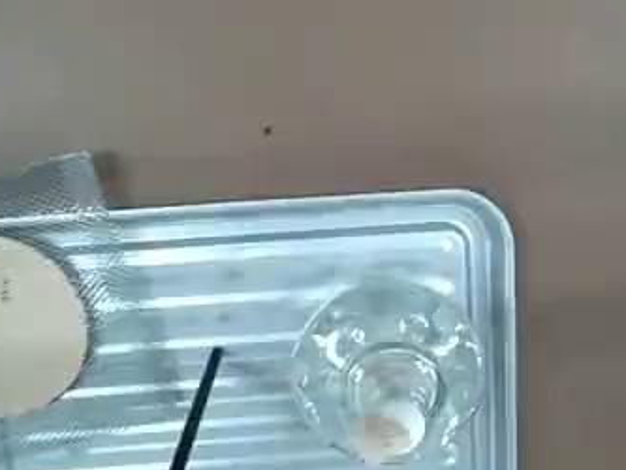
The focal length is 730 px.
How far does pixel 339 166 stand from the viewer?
323mm

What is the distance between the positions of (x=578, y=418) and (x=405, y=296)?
0.11 meters

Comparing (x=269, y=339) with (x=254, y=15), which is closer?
(x=254, y=15)

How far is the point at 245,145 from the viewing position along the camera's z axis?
323 millimetres

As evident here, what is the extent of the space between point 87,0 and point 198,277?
124mm

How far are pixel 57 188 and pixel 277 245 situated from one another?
0.316 feet

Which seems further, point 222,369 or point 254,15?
point 222,369

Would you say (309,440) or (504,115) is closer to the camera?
(504,115)

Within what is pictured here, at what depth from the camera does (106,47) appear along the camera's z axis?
31.8 cm

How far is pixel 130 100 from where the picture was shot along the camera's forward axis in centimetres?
32.1

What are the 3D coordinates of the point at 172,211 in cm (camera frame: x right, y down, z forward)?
(-6.0, -1.0, 31.9)

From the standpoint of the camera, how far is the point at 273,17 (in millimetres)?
314

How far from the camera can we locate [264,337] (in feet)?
1.10

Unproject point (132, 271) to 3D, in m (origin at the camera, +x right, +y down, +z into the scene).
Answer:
(-0.079, 0.017, 0.329)

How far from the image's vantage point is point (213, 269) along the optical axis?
1.081ft

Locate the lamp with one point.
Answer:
(384, 376)

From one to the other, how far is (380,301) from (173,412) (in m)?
0.11

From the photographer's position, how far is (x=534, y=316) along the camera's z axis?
0.33 metres
